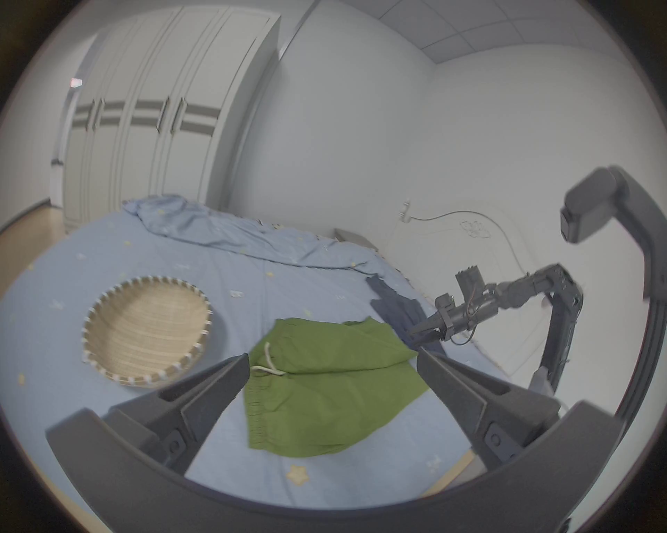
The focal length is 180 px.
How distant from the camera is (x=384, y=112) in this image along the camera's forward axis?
1.479 meters

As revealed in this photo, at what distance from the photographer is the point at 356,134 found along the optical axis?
1.545m

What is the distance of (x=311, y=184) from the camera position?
1685mm

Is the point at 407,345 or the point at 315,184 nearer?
the point at 407,345

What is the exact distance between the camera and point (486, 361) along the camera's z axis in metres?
0.665

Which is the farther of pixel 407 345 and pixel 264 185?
pixel 264 185

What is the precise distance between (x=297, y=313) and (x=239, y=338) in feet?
0.666

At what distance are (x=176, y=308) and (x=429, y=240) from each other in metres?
1.430

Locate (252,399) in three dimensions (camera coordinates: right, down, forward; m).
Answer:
(-0.138, 0.228, 0.248)

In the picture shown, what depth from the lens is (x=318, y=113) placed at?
4.453 feet

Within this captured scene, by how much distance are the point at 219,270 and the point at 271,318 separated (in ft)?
0.910

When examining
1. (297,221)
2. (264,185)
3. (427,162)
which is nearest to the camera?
(427,162)

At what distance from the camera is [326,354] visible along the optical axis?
0.404m

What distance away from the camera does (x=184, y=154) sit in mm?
832

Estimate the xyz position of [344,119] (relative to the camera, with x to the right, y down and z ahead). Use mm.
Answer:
(111, -1422, 1444)

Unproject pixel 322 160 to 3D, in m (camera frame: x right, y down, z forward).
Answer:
(-0.098, -1.037, 1.595)

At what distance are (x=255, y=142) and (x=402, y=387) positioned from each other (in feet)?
6.290

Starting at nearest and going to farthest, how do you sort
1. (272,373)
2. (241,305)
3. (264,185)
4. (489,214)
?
(272,373), (241,305), (489,214), (264,185)

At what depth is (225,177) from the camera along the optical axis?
1.352 m

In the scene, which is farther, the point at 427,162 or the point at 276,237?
the point at 427,162

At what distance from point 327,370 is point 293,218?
1642mm

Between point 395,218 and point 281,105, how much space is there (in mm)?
1481

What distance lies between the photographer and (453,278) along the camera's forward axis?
3.272 feet
